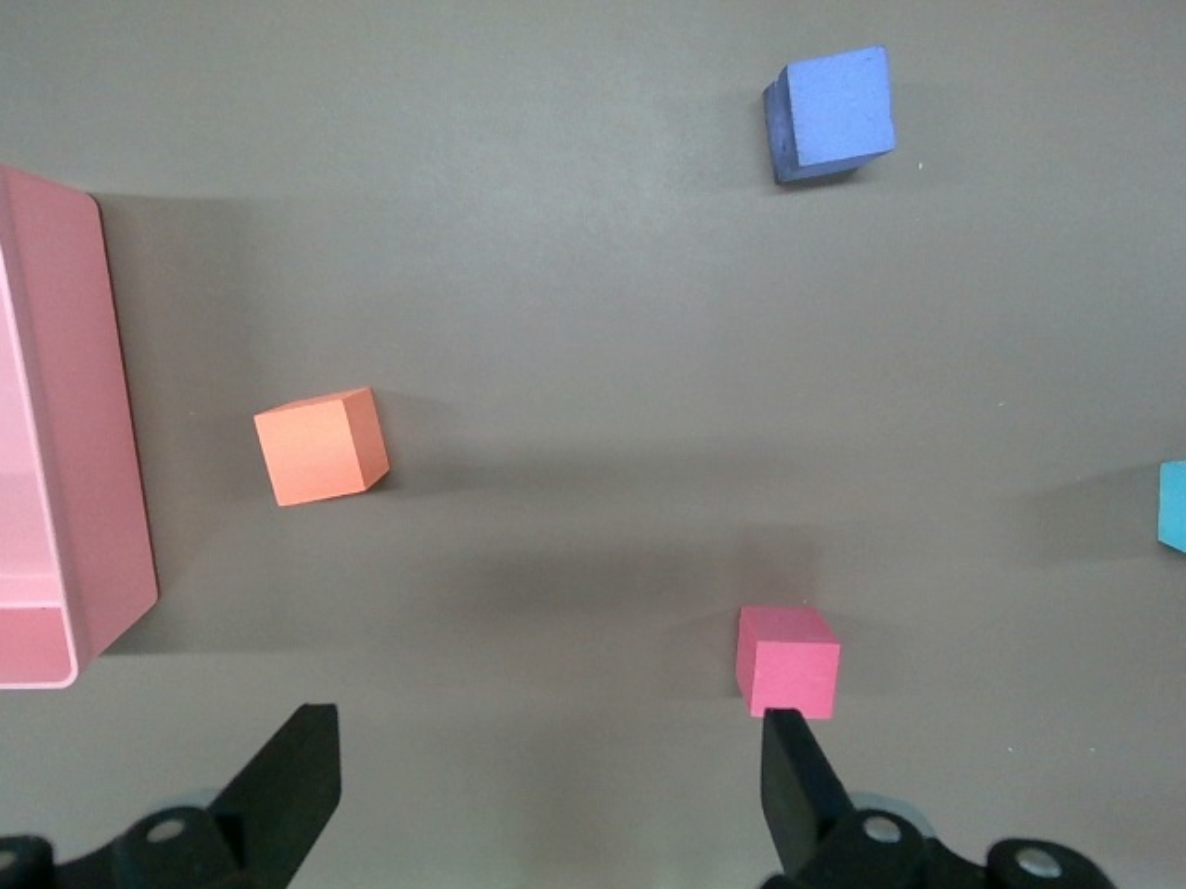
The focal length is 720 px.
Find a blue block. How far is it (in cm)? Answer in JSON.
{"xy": [829, 115], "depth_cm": 42.2}
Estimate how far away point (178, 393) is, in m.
0.51
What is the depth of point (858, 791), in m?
0.59
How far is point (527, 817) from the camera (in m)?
0.59
